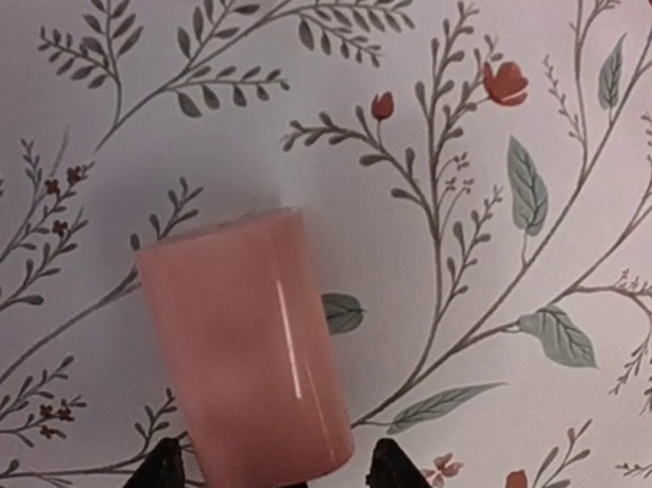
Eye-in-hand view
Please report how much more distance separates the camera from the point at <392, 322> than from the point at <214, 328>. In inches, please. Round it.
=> ~2 in
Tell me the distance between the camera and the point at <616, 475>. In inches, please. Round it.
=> ~5 in
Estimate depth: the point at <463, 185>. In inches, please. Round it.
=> ~4 in
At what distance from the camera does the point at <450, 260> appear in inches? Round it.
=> ~4 in
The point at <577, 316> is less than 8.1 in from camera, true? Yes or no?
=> Yes
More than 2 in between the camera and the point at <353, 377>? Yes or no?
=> Yes
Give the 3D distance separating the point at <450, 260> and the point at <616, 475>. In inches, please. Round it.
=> ~4 in
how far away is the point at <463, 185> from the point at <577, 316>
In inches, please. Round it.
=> ~2 in
